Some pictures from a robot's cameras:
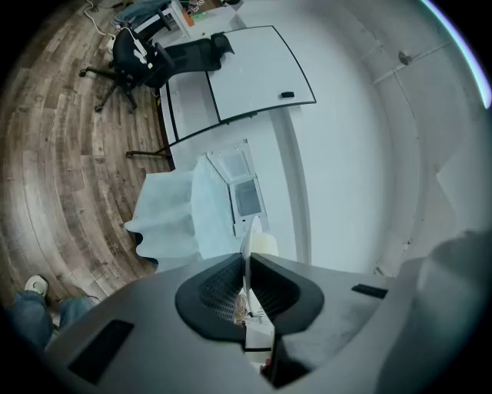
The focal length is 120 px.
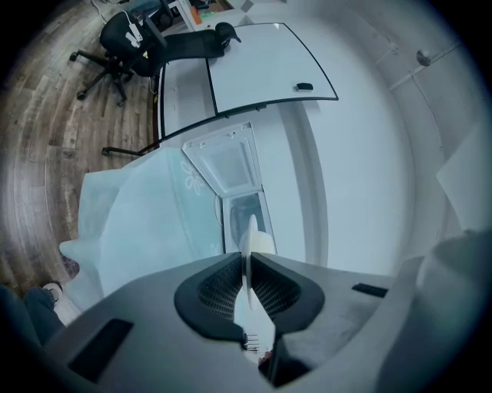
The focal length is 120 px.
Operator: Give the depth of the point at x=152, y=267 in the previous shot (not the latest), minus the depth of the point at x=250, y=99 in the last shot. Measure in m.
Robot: 0.131 m
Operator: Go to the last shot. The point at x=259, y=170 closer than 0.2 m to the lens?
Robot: No
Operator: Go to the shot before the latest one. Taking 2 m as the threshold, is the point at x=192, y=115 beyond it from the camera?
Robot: No
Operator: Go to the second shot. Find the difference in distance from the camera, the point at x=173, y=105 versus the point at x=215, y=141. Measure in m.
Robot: 0.592 m
